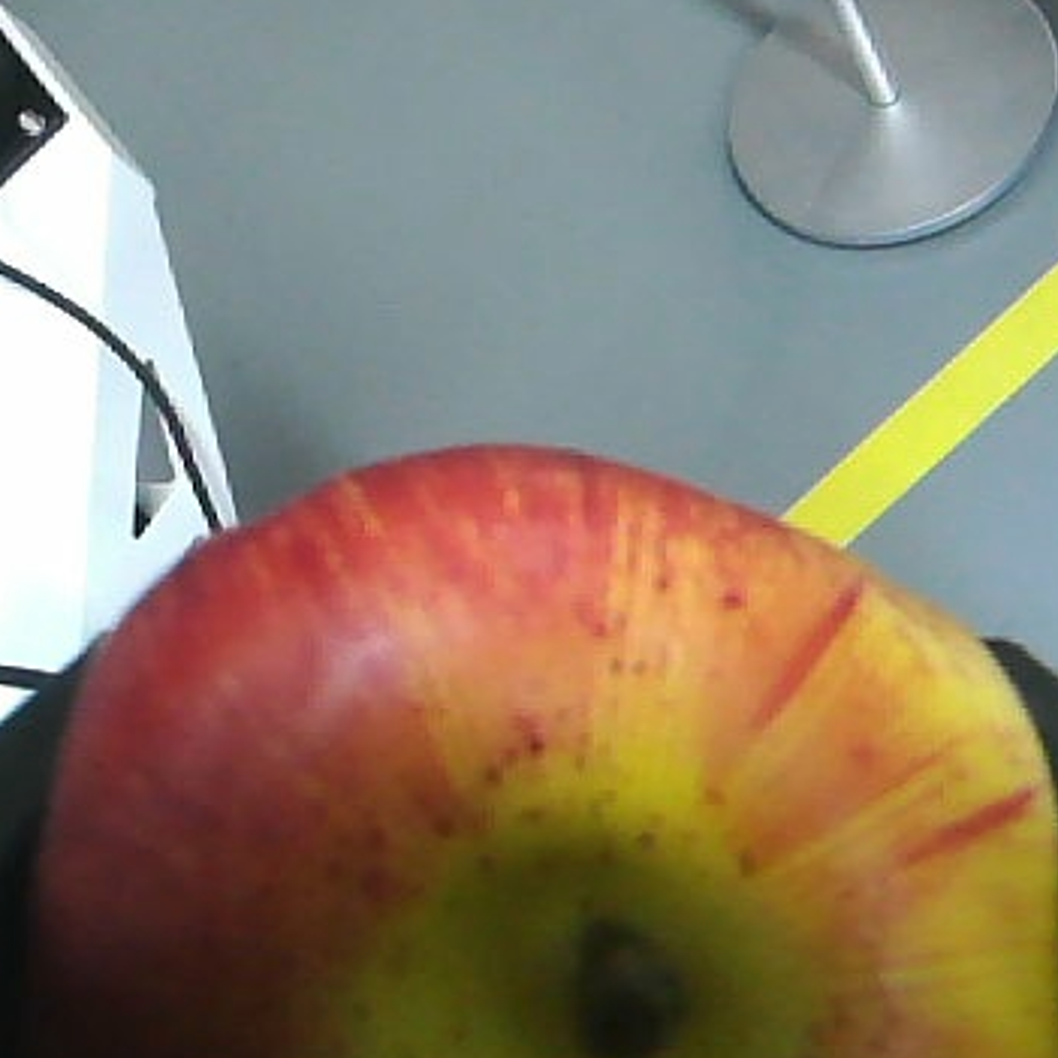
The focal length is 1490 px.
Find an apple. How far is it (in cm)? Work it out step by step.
Location: (519, 794)
Edges: (52, 794), (1053, 794)
Size in the image = 1053 - 52 = 1001 px
Actual size ≈ 6.1 cm
Depth = focal length × actual size / size in the image = 1490 × 6.1 / 1001 = 9.1 cm
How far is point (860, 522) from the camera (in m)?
1.131
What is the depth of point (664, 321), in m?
1.291
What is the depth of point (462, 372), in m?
1.350
